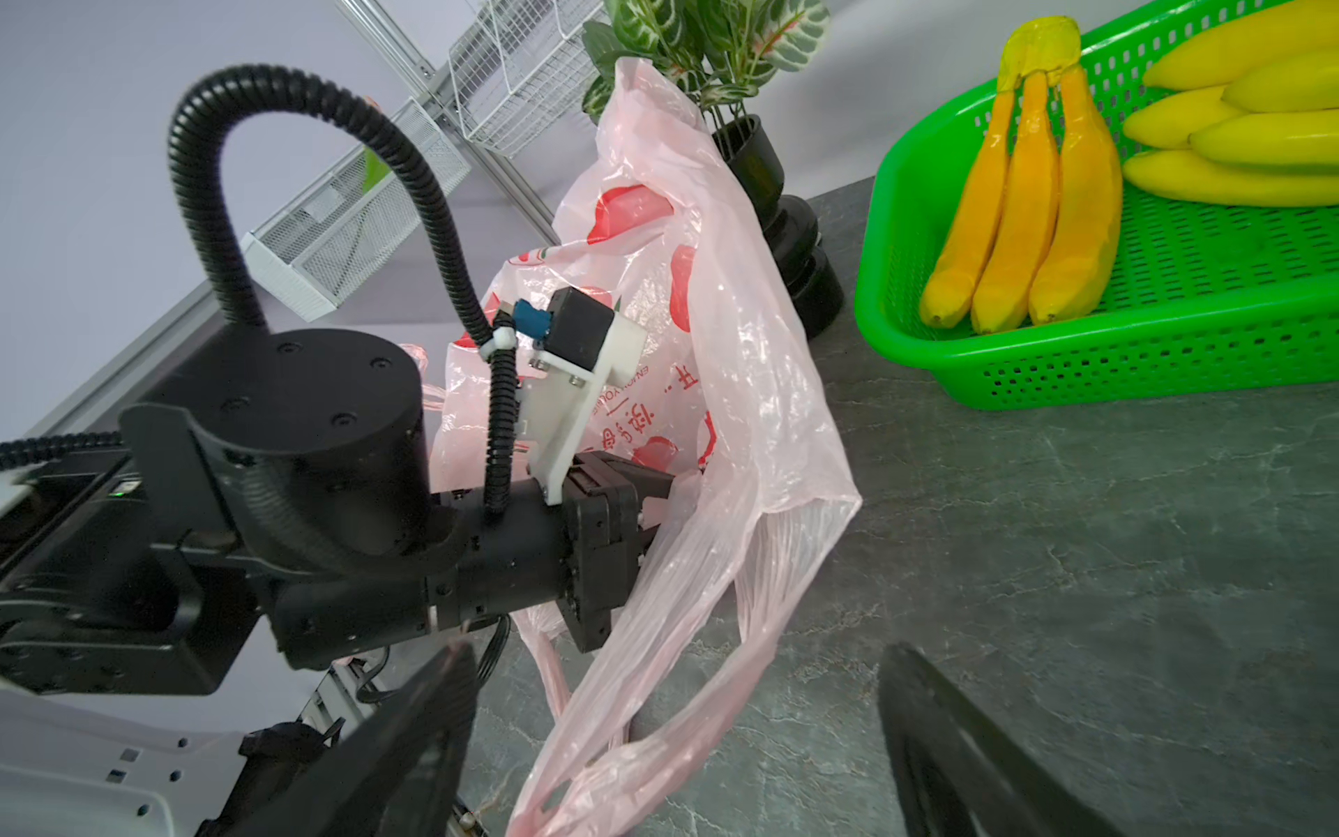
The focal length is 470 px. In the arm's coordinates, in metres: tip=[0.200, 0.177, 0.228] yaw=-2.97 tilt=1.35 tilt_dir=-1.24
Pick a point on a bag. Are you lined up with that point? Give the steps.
Bag: at (747, 347)
Going straight down, the gripper lands at: (953, 834)
Offset right in the picture ≈ 0.023 m, ignoring height (the point only appears left of the landing spot because of the viewpoint)
Offset up in the picture ≈ 0.098 m
Picture right, in the arm's axes = (cos(yaw), sin(yaw)) = (cos(-2.97), sin(-2.97)) = (-0.985, -0.171)
Picture up, in the arm's axes = (-sin(yaw), cos(yaw)) = (0.171, -0.985)
Move = offset right × picture right + offset up × picture up = 0.023 × (-0.985, -0.171) + 0.098 × (0.171, -0.985) = (-0.006, -0.100) m
Target = tip + move = (0.200, 0.177) + (-0.006, -0.100) = (0.194, 0.077) m
Distance to move = √((-0.006)² + (-0.100)²) = 0.100 m
Lined up (within 0.02 m)? 0.100 ≥ 0.02, so no
